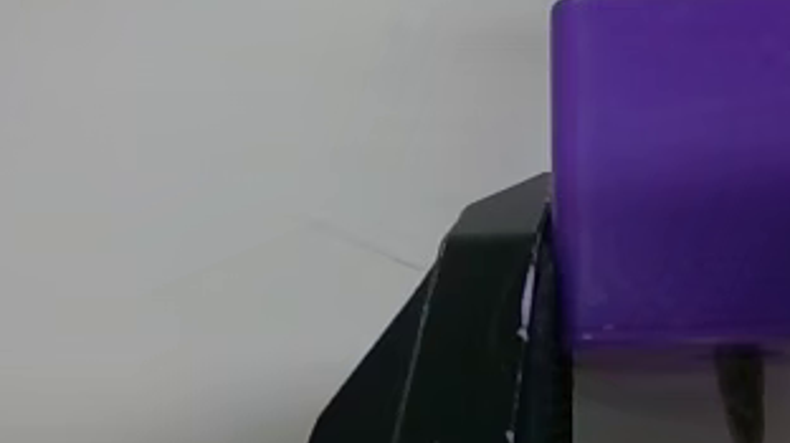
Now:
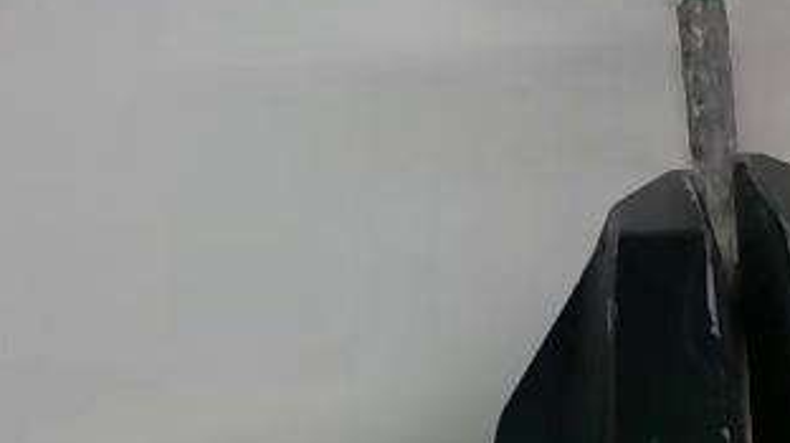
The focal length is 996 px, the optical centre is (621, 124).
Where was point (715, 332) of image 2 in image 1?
on the gripper
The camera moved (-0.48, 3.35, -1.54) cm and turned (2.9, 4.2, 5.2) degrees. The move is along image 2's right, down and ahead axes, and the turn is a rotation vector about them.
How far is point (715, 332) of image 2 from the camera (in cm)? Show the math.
Same point in image 1: it moves with the camera, so can't triangulate
Depth ≈ 6.9 cm
